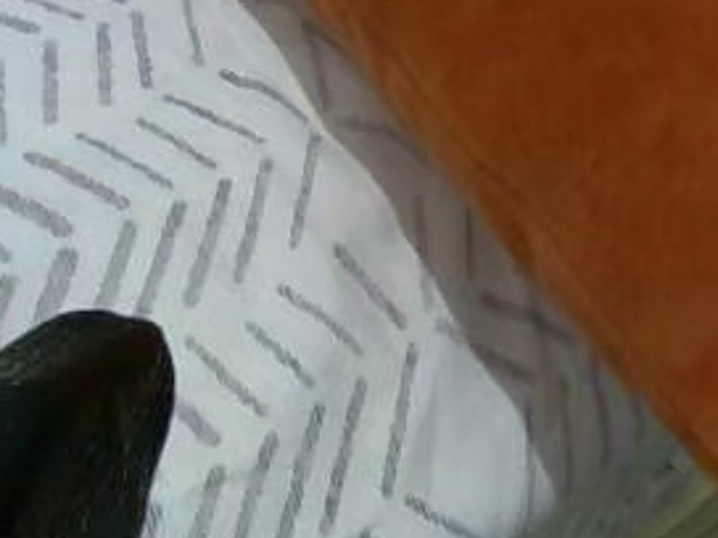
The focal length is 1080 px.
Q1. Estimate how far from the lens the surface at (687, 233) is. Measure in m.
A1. About 0.224m from the camera.

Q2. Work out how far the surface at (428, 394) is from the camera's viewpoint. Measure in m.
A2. That's 0.281m.

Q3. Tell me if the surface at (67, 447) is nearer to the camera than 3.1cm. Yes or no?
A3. No.

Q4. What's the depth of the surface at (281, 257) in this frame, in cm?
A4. It's 28.9cm away.

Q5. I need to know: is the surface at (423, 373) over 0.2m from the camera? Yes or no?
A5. Yes.

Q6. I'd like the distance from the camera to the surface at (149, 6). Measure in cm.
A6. About 32.4cm.

